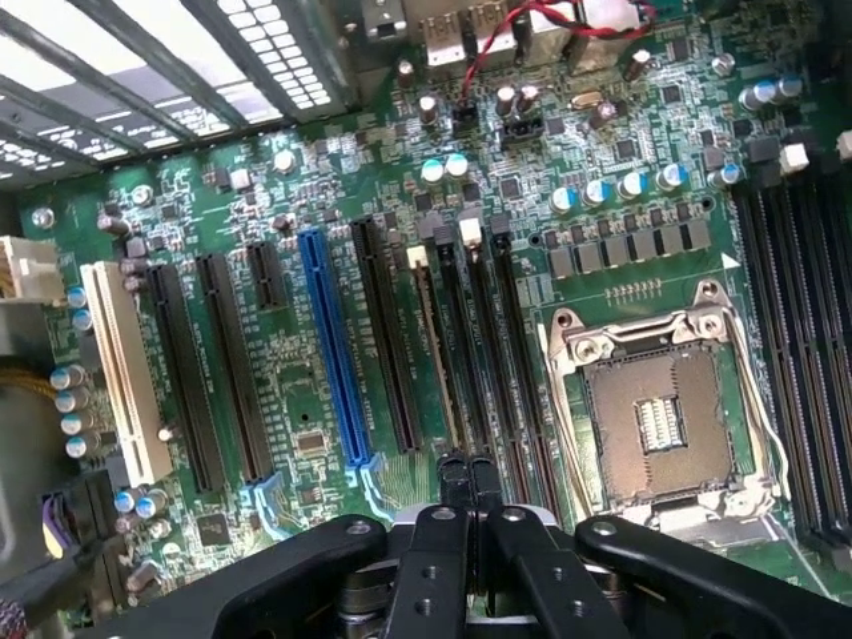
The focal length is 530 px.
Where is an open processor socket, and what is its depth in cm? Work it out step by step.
Position in the image: (655, 421)
Endpoints: (647, 318), (688, 526)
Apparent size = sqrt((688 - 647)**2 + (526 - 318)**2) = 212 px
Real size ~ 8.1 cm
Distance from the camera = focal length * real size / apparent size = 530 * 8.1 / 212 = 20.2 cm
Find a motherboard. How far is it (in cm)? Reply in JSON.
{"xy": [280, 388], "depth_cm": 20.7}
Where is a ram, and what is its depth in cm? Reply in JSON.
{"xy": [434, 349], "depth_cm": 20.0}
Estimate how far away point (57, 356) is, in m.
0.210
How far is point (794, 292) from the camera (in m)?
0.193
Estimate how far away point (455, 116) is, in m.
0.184
